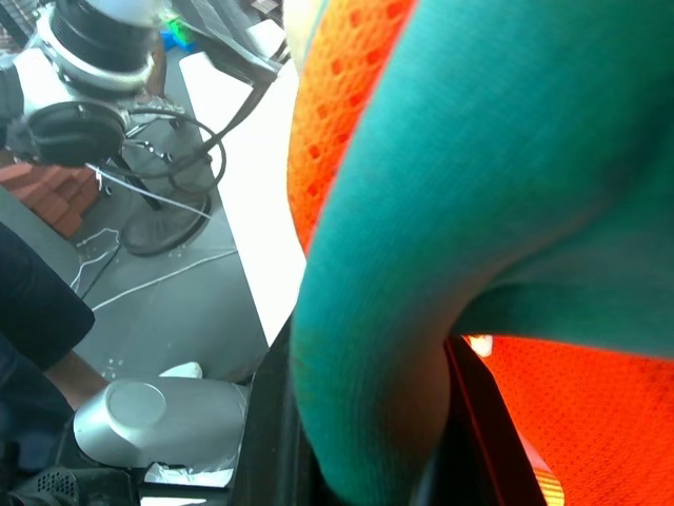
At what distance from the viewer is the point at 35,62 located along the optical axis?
251mm

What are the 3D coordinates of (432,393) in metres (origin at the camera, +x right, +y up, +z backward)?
(0.014, -0.020, -0.059)

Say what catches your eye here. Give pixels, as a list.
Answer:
- teal strap (421,264)

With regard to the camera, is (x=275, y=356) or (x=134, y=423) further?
(x=134, y=423)

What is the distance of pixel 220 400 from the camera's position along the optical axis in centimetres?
40.2

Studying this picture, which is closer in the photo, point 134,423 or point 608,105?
point 608,105

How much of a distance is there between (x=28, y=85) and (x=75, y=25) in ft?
0.164

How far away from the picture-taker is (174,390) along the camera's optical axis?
1.283 feet

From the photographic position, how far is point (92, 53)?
0.806ft

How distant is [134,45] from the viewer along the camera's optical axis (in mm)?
250

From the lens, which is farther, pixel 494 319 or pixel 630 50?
pixel 494 319

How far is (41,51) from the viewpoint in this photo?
0.816ft

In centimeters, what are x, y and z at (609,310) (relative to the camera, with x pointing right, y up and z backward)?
(4.1, -0.9, -6.1)

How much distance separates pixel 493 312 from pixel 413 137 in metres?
0.032

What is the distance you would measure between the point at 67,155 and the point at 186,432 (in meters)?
0.254

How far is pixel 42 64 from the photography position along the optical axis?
0.251 metres

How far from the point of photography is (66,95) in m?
0.257

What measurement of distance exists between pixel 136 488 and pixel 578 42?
0.416 m
